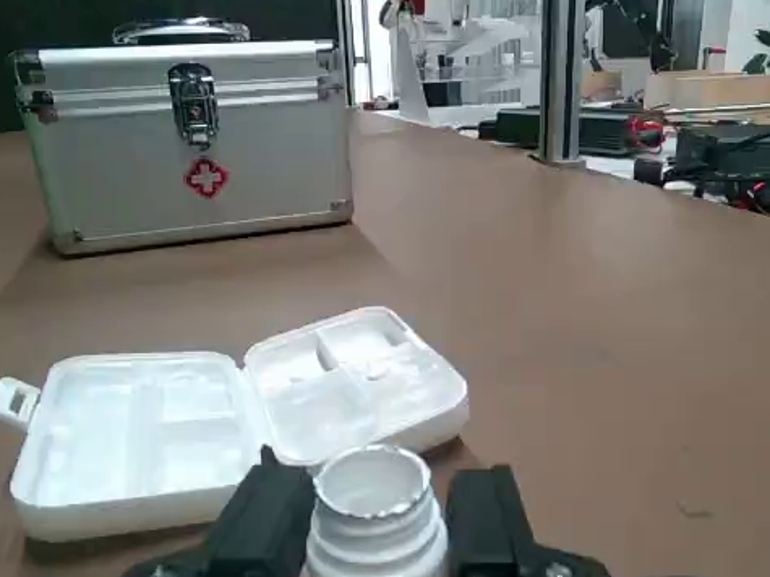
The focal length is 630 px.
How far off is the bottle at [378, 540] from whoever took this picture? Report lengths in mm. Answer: 119 millimeters
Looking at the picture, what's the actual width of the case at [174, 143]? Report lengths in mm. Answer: 155 millimeters
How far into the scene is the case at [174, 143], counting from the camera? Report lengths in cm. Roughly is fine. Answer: 50 centimeters
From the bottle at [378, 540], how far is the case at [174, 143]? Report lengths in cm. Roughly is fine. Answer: 46 centimeters
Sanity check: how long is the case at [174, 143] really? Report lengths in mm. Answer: 241 millimeters
